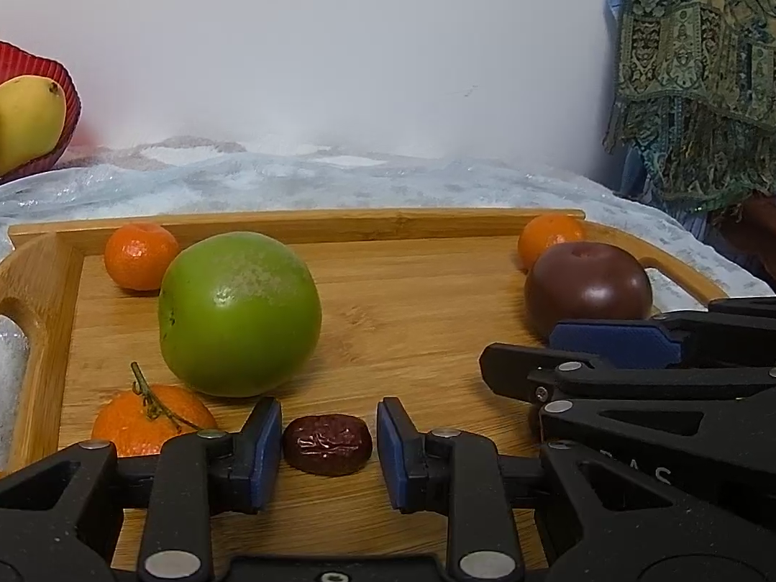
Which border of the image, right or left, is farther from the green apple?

right

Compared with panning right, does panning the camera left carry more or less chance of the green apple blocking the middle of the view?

more

